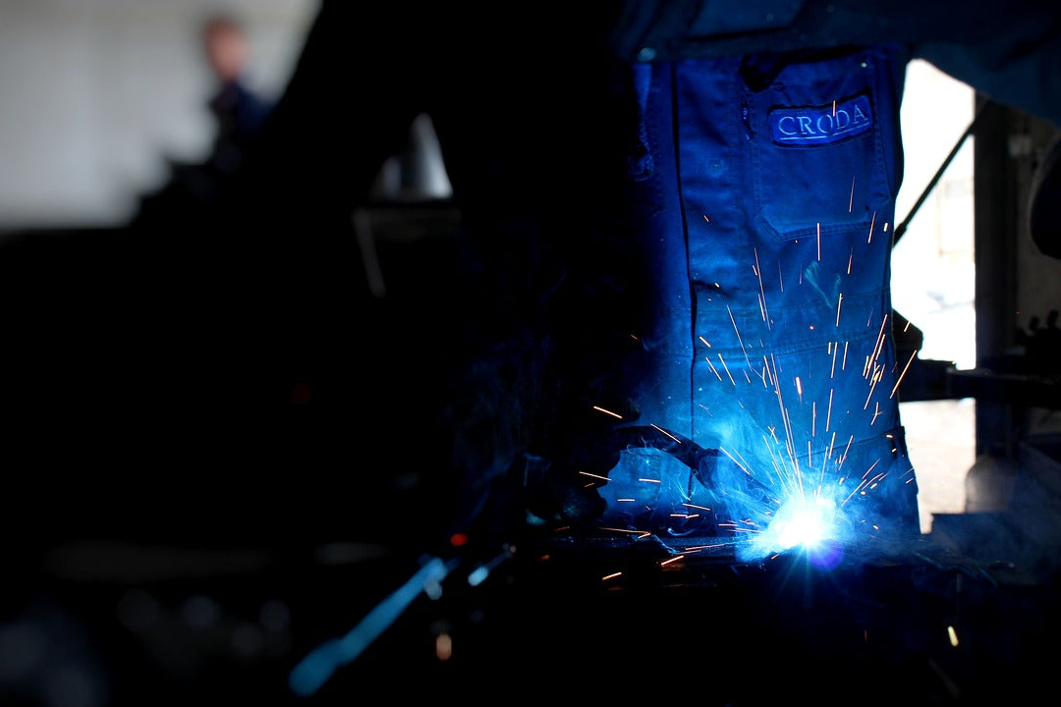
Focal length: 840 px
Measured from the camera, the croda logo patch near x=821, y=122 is 0.925 m away.
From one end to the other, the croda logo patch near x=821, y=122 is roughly 0.115 m.
